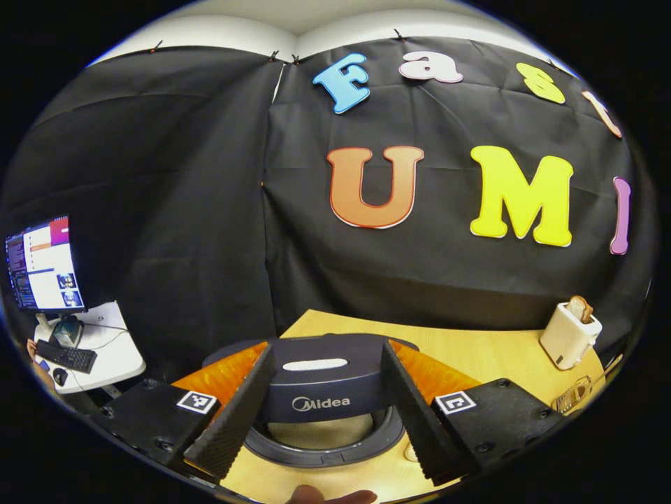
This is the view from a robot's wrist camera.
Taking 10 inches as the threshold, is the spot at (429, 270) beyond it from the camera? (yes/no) Yes.
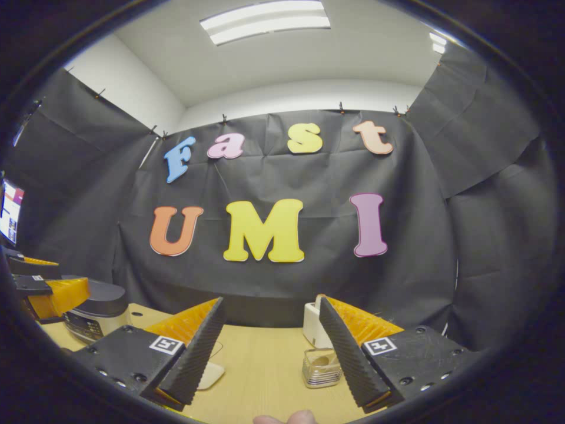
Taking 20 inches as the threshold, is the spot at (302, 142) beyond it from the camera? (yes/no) Yes.
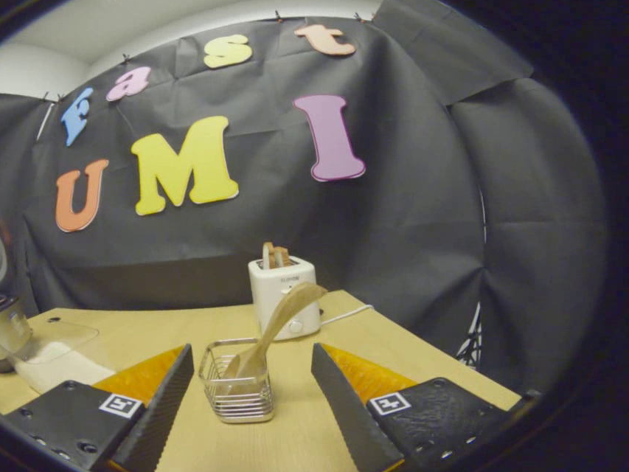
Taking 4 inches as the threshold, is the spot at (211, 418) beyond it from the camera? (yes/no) Yes.
